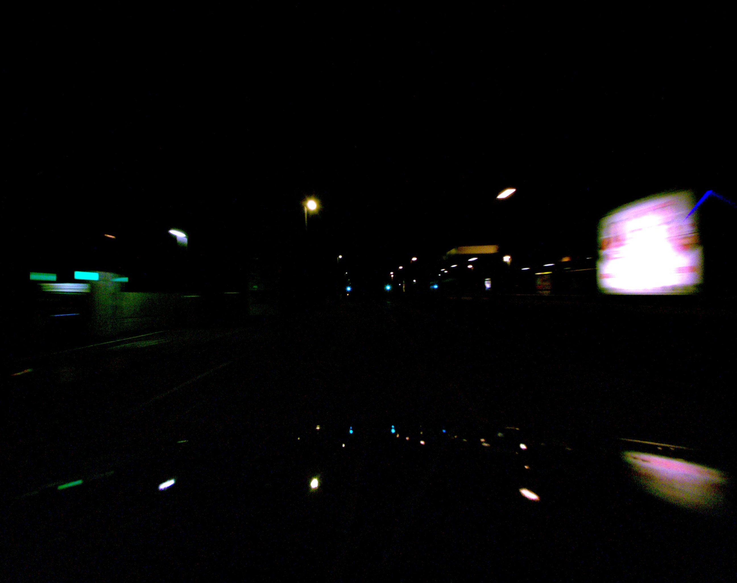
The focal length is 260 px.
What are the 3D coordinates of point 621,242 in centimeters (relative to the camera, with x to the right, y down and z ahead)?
(472, -98, 486)

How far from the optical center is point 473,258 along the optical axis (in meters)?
15.3

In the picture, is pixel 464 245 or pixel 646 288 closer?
pixel 646 288

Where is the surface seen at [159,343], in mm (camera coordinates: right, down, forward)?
(-6907, 1592, 8482)

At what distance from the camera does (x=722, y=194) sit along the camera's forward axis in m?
27.0

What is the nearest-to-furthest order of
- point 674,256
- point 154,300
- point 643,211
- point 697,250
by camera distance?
point 697,250
point 674,256
point 643,211
point 154,300

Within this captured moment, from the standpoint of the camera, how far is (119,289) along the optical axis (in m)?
8.57

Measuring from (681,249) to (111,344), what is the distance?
14.0m

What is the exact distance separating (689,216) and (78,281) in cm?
1437

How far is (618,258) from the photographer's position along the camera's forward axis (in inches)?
194

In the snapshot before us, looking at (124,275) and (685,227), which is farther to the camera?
(124,275)

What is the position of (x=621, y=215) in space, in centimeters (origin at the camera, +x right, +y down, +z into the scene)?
(469, -147, 482)

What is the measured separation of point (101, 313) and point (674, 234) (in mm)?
14285

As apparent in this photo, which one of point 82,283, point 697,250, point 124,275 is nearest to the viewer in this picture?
point 697,250

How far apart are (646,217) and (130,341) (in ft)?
45.7

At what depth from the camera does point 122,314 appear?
1040 cm

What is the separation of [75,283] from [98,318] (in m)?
1.21

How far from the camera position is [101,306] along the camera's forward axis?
8.45 meters

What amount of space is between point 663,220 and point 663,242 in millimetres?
345

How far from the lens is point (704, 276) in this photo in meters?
3.78

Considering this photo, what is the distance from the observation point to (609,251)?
16.5ft

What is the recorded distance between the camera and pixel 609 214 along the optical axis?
502 cm

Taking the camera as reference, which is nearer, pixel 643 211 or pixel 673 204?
pixel 673 204
